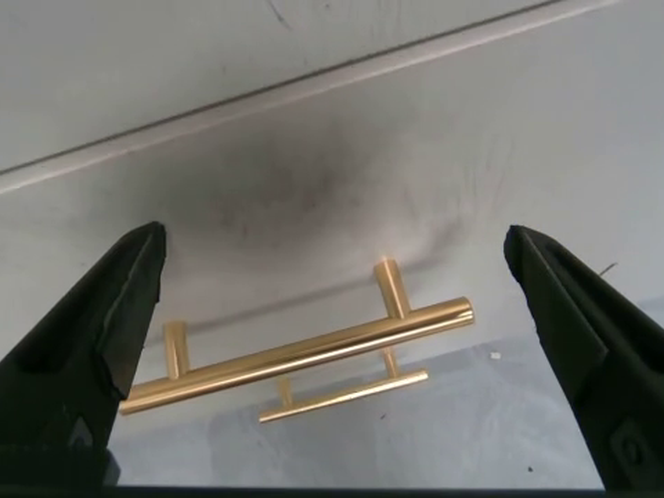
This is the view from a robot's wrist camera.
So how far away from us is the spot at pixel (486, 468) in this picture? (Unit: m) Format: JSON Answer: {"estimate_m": 0.571}
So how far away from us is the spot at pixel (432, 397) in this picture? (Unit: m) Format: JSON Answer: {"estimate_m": 0.612}
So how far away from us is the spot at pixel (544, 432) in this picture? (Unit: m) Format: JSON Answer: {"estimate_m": 0.576}
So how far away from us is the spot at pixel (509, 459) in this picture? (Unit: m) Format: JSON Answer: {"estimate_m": 0.570}
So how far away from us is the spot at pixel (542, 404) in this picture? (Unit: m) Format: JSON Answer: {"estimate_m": 0.589}
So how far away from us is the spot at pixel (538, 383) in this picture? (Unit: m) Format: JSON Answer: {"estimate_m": 0.599}
